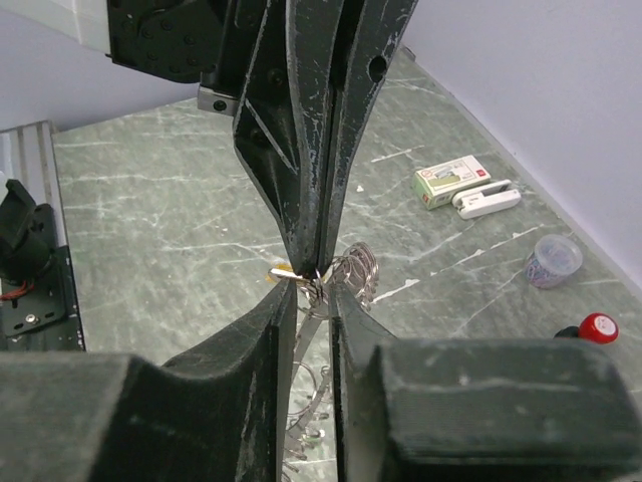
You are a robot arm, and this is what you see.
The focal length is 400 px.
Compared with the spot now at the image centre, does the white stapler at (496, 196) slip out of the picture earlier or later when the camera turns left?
earlier
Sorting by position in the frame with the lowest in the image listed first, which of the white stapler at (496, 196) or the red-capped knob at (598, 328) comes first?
the red-capped knob
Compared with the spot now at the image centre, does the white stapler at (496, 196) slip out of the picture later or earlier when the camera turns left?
earlier
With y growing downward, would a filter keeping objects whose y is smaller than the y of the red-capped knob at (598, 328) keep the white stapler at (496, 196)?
yes
